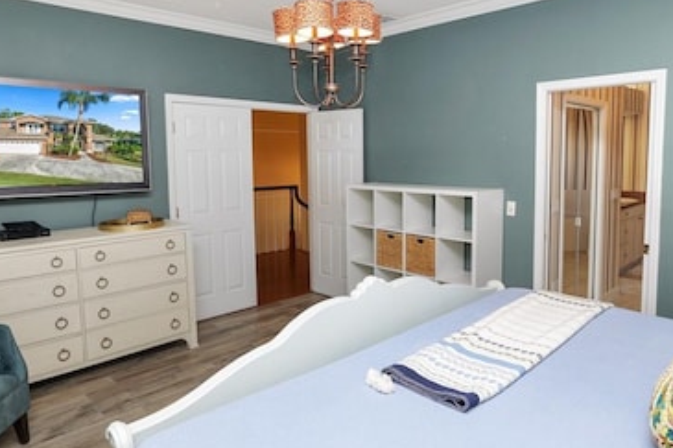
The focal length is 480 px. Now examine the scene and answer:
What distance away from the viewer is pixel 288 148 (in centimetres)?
761

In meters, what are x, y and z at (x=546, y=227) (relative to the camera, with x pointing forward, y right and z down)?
(3.44, 1.57, 0.02)

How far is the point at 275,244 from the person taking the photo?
7.40 metres

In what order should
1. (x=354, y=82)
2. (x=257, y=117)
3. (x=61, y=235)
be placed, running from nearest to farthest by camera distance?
(x=61, y=235) → (x=354, y=82) → (x=257, y=117)

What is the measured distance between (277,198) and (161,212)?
3196 millimetres

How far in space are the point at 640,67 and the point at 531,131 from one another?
32.0 inches

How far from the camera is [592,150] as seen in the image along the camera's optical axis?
13.5 ft

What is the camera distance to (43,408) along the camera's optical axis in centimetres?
313

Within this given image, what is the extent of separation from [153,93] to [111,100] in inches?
13.3

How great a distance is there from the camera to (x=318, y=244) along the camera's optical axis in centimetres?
513

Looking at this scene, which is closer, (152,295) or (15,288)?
(15,288)

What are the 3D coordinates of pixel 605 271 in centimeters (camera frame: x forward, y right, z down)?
(435, 257, 45)

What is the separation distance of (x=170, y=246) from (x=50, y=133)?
43.7 inches

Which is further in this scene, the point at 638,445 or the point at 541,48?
the point at 541,48

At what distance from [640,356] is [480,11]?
2.83 m

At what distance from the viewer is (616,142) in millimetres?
4375

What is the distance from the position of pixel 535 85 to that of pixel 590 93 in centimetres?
103

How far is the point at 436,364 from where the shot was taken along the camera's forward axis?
1.70 m

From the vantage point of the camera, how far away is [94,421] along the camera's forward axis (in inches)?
117

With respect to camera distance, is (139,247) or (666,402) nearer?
(666,402)

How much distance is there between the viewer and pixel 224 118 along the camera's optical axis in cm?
443

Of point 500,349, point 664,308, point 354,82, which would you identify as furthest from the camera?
point 354,82

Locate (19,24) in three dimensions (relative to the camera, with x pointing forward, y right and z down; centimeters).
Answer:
(348, -211, -136)
